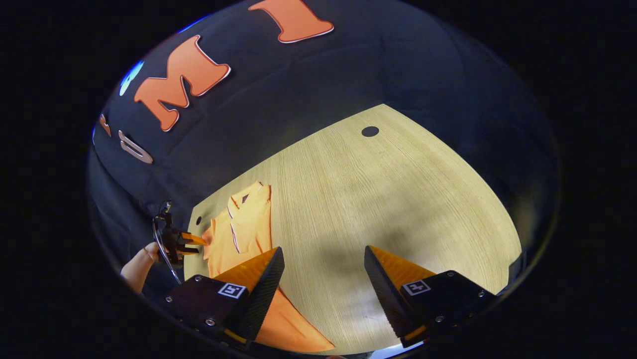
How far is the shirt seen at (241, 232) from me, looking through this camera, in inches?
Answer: Maybe 16.0 inches.
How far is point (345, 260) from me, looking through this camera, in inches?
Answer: Maybe 10.0 inches.
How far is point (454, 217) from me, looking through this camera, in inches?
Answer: Maybe 7.9 inches.
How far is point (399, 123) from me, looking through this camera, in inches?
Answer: Maybe 15.5 inches.
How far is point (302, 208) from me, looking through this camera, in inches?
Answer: Maybe 14.8 inches.
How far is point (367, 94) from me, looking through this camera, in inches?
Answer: Maybe 17.5 inches.
